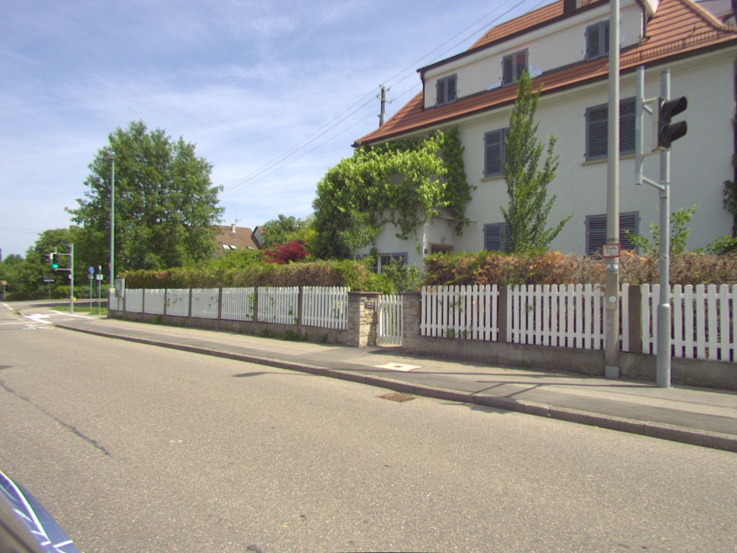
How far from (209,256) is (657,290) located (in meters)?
43.0

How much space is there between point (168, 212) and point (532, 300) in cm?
3599

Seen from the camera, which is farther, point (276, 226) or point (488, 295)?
point (276, 226)

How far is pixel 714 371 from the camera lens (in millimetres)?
5901

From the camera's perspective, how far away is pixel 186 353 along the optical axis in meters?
11.5

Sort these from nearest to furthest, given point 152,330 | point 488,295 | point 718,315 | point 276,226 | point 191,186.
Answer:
1. point 718,315
2. point 488,295
3. point 152,330
4. point 191,186
5. point 276,226

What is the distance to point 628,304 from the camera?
672cm

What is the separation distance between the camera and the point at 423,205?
1400cm

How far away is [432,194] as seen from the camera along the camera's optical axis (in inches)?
557

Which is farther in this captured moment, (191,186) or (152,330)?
(191,186)

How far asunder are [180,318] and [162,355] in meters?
6.42

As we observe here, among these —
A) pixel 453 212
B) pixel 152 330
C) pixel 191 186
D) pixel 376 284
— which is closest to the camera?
pixel 376 284

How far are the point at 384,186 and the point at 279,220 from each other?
173ft

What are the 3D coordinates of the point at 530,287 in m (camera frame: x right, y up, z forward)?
(3.00, -0.20, 8.37)

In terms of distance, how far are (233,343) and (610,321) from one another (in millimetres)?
9426

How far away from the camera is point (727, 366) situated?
5.80 metres

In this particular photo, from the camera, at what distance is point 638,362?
21.4 feet

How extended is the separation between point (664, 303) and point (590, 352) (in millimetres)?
1406

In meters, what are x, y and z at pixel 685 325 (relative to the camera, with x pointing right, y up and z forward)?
(4.41, -0.66, 6.20)

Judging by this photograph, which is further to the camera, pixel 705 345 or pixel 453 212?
pixel 453 212

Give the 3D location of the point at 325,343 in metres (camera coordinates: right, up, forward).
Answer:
(-1.06, -1.61, 11.47)

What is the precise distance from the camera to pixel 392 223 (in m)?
15.3

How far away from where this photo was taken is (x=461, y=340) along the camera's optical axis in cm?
872
